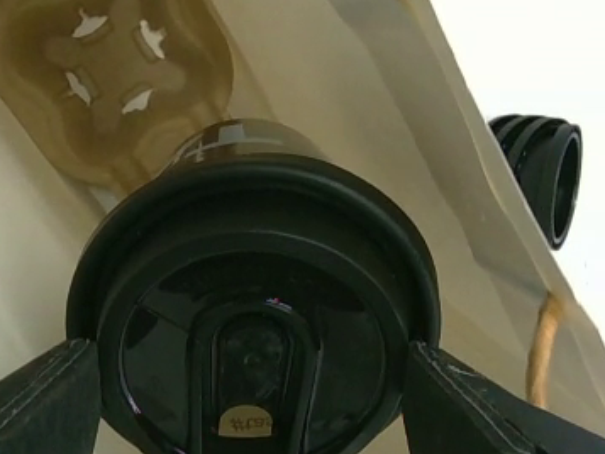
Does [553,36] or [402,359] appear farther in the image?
[553,36]

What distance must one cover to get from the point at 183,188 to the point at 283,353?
1.62 inches

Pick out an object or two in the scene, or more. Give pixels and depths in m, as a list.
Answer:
- black lidded coffee cup [253, 322]: 0.140 m

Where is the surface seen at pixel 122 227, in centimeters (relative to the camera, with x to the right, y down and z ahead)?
(-3.9, 0.0, 14.3)

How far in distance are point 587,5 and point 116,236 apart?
58.5 centimetres

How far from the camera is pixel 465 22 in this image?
0.525 meters

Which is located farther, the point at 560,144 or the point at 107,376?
the point at 560,144

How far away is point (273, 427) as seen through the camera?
0.150 metres

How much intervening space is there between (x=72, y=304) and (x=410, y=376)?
0.074 meters

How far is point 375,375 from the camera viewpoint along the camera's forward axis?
14.7cm

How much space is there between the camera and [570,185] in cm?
51.1

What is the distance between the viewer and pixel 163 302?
0.454 feet

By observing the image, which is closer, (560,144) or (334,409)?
(334,409)

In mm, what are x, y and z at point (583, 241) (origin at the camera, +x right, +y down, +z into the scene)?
(247, 13, 605)

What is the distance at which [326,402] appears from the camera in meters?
0.149

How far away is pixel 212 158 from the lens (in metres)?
0.144

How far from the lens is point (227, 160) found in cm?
14.2

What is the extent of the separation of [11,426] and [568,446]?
73mm
